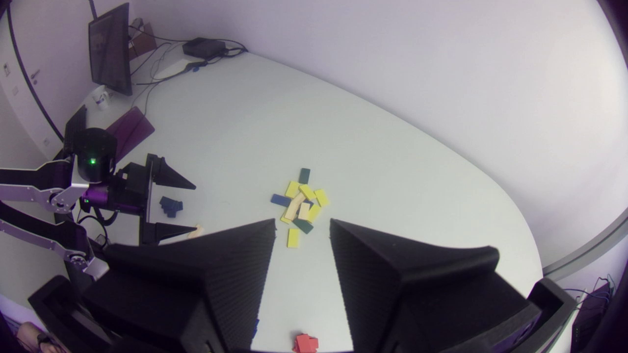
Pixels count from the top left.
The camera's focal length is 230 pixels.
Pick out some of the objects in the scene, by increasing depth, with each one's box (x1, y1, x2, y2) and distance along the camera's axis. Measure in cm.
- blue block: [159, 197, 178, 209]; 44.3 cm
- yellow block: [287, 228, 299, 248]; 44.4 cm
- dark green block: [293, 219, 313, 234]; 46.2 cm
- blue block: [271, 194, 291, 207]; 49.5 cm
- yellow block: [314, 189, 330, 207]; 49.8 cm
- yellow block: [285, 181, 301, 198]; 51.1 cm
- dark green block: [298, 168, 311, 184]; 53.5 cm
- purple folder: [106, 106, 155, 163]; 62.5 cm
- black power adapter: [183, 37, 227, 60]; 86.0 cm

